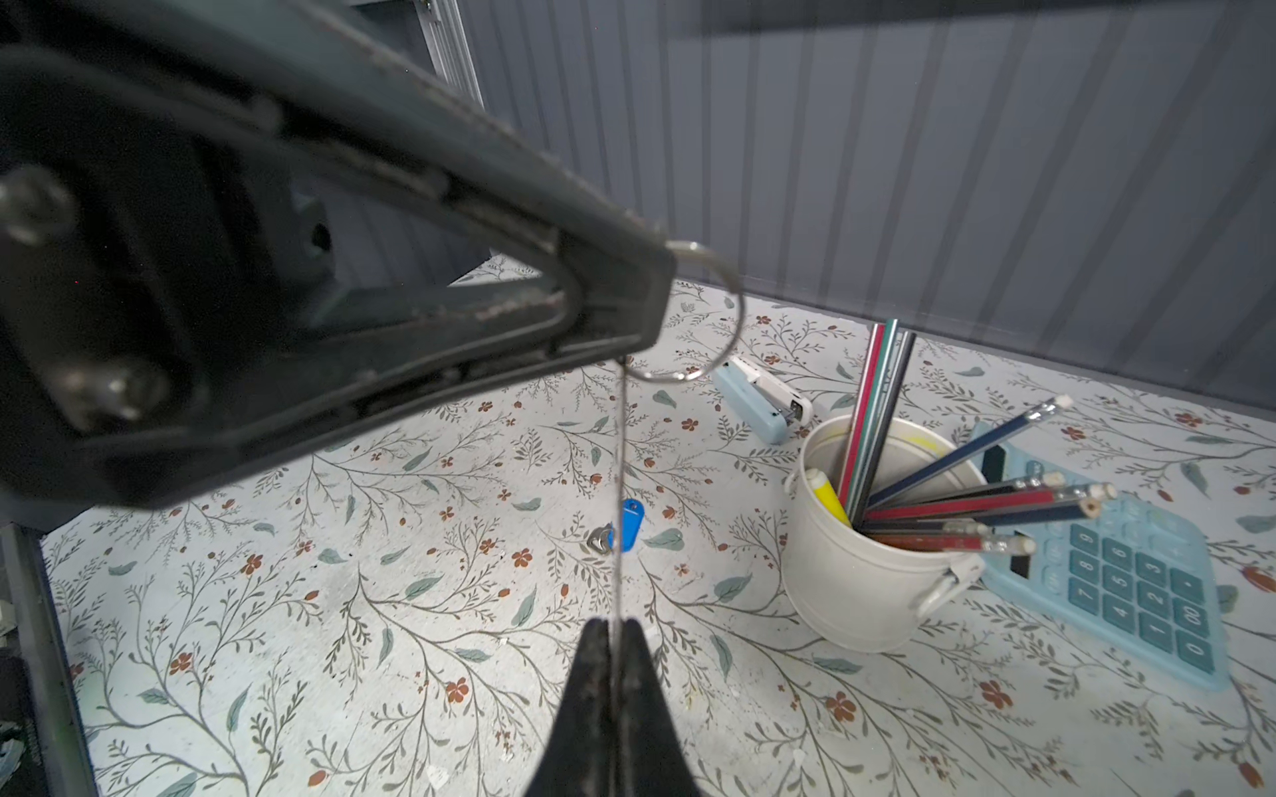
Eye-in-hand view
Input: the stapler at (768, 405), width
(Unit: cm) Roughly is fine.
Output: Roughly 5 cm.
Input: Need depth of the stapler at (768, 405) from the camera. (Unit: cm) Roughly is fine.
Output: It's roughly 42 cm from the lens.
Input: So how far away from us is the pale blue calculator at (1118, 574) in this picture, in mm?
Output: It's roughly 286 mm from the lens.
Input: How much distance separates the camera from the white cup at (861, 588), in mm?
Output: Depth: 252 mm.
